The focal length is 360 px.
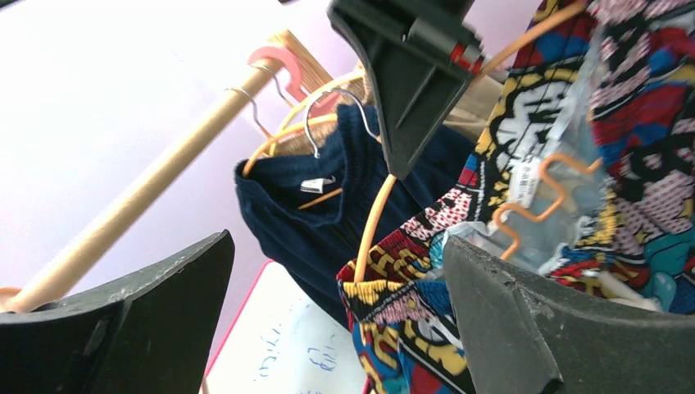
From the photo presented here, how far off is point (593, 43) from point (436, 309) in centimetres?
21.4

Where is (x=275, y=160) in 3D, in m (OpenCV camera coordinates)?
(-0.094, -0.058, 0.511)

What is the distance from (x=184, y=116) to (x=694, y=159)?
861mm

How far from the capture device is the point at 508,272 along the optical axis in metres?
0.099

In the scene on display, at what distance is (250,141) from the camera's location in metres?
0.940

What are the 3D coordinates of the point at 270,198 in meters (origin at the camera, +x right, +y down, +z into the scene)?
(-0.102, -0.003, 0.515)

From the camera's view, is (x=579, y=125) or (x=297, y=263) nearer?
(x=579, y=125)

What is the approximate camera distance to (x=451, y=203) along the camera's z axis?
307 mm

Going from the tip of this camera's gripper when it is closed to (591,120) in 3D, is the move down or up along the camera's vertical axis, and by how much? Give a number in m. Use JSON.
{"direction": "up", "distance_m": 0.069}

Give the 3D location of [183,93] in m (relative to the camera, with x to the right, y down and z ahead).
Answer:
(-0.373, -0.253, 0.831)

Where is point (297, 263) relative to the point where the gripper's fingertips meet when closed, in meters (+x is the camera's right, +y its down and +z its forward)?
(-0.072, 0.091, 0.460)

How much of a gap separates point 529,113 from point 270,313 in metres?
0.641

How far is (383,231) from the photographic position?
0.504 metres

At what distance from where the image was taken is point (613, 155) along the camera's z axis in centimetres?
23.9

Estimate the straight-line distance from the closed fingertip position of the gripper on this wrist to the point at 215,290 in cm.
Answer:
5.0

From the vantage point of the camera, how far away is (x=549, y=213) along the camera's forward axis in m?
0.270

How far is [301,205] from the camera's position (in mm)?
537

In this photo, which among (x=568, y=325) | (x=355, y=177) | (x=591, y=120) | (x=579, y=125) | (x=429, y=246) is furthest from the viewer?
(x=355, y=177)

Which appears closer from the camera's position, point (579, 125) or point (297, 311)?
point (579, 125)

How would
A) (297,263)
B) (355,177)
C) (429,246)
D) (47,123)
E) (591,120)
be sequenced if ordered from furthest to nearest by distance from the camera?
1. (47,123)
2. (297,263)
3. (355,177)
4. (429,246)
5. (591,120)

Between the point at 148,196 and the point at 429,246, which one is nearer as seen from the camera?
the point at 429,246

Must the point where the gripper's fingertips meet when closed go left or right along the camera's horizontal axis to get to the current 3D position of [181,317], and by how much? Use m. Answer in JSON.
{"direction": "left", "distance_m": 0.044}

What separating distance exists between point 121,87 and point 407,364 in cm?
78.7

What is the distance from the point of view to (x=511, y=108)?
10.72 inches

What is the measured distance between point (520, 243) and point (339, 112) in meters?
0.224

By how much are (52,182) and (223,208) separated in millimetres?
319

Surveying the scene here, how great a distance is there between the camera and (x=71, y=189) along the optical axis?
0.656 m
